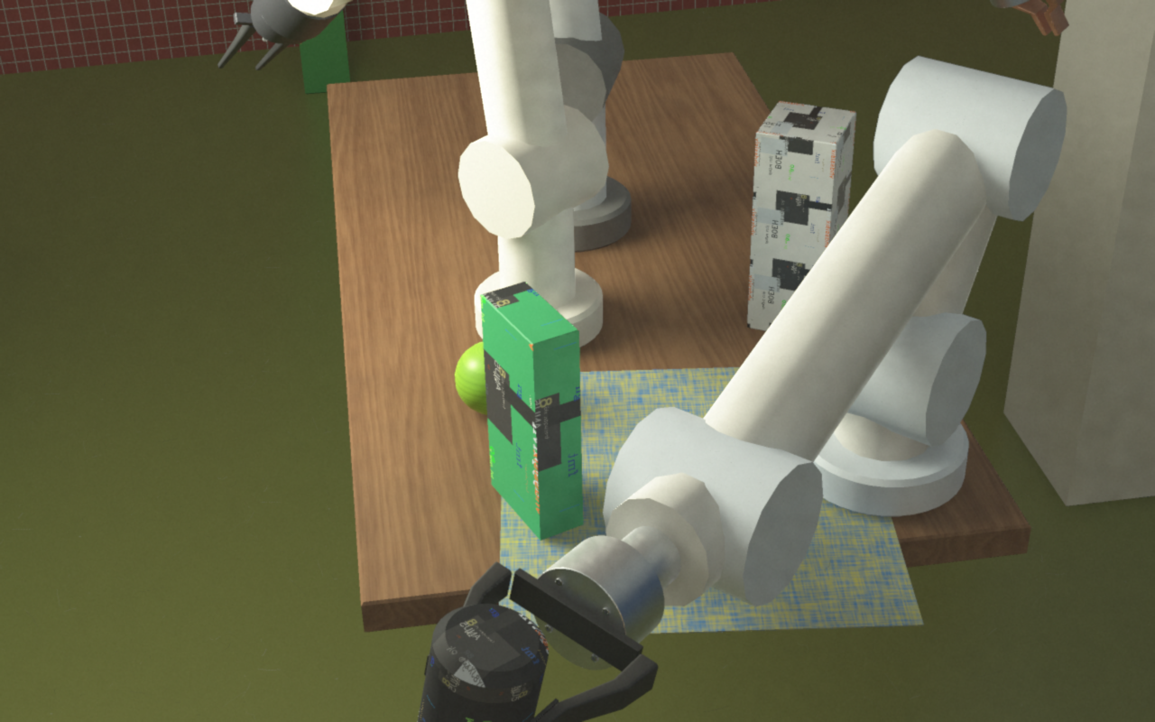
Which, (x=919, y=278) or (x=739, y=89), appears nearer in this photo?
(x=919, y=278)

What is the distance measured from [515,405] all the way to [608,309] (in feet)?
1.10

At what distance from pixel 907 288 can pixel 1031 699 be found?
1302 millimetres

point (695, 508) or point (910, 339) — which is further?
point (910, 339)

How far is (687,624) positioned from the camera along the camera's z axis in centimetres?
112.1

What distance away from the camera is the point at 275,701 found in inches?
88.74

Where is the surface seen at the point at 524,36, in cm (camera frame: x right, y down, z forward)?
(-4.2, -26.0, 128.9)

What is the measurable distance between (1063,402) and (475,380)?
1514 millimetres

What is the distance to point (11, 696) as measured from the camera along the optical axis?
227.3 centimetres

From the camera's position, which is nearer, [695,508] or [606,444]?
[695,508]

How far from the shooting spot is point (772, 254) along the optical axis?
4.591 feet

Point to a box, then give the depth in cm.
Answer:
(796, 200), 136.3 cm

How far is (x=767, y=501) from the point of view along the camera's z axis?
99.0 cm

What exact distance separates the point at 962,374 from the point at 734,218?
478mm

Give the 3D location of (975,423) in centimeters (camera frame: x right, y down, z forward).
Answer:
(69.0, 10.9, 278.5)

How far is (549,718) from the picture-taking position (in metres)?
0.86

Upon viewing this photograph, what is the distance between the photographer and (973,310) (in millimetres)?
3102

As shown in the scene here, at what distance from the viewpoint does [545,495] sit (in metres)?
1.18
